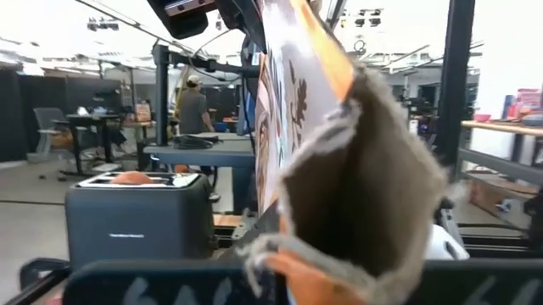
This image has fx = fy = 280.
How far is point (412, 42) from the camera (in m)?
3.908
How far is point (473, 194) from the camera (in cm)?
282.7
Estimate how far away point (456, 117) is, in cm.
52.0
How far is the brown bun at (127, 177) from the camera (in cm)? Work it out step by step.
Physical size ≈ 6.1 cm
Edge pixels: (114, 177), (149, 177)
Size in the image = 149 − 114 = 35 px
Distance from the camera = focal length × physical size / size in the image = 280 × 6.1 / 35 = 48.8 cm
